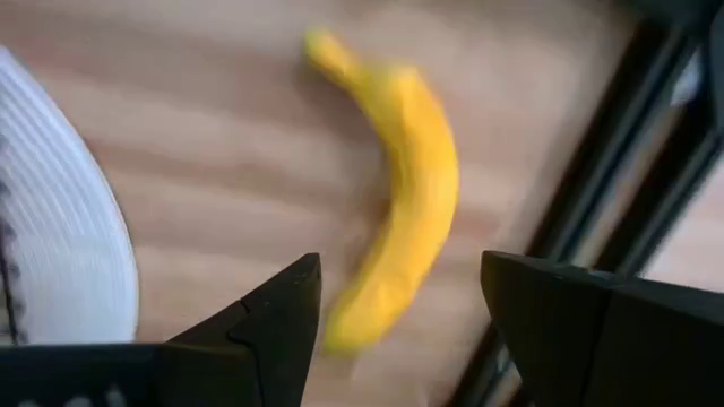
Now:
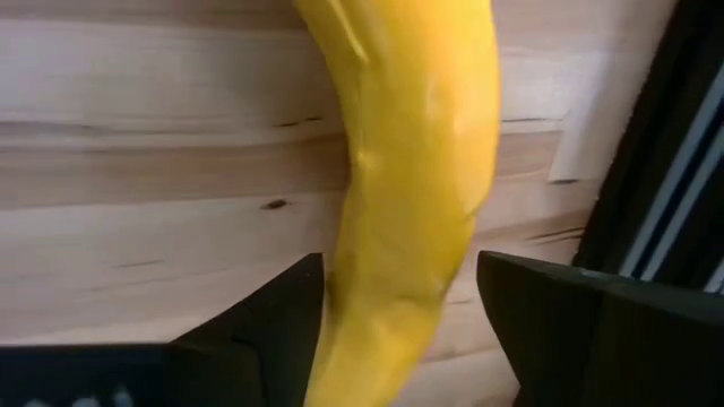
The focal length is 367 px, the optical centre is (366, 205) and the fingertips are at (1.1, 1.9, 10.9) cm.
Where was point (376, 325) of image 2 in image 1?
[381, 290]
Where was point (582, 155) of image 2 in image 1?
[515, 230]
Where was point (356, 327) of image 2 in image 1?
[373, 290]
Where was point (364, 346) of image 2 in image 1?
[374, 300]
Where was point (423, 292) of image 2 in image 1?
[409, 277]
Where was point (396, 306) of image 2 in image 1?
[394, 279]
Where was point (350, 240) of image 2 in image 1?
[379, 245]
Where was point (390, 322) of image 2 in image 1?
[389, 290]
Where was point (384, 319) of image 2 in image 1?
[386, 287]
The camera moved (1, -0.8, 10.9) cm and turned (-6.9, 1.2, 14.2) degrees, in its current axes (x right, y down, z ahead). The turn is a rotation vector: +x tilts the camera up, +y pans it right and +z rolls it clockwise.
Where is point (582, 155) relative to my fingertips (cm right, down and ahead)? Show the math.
Match in image 1: (515, 230)
Lens distortion: small
Corrected for the turn = (515, 230) rotated by (6.9, -1.2, -14.2) degrees = (503, 150)
Disparity in x = 503 - 582 = -79 px
Pixels from centre = 503 - 366 = 137 px
Depth = (focal length × move right - pixels from centre × move ahead) / disparity = (367 × 1 - 137 × 10.9) / (-79) = (367 - 1493.3) / (-79) = -1126.3 / (-79) = 14.3 cm
Right of the camera = (x - centre x) × depth / focal length = (582 - 366) × 14.3 / 367 = 8.4 cm
Down from the camera = (y - centre y) × depth / focal length = (155 - 205) × 14.3 / 367 = -1.9 cm
From the fingertips = (right, down, depth) - fingertips = (8.4, -1.9, 14.3) - (1.1, 1.9, 10.9) = (7.3, -3.8, 3.4) cm
Would the fingertips close on that exact spot? no
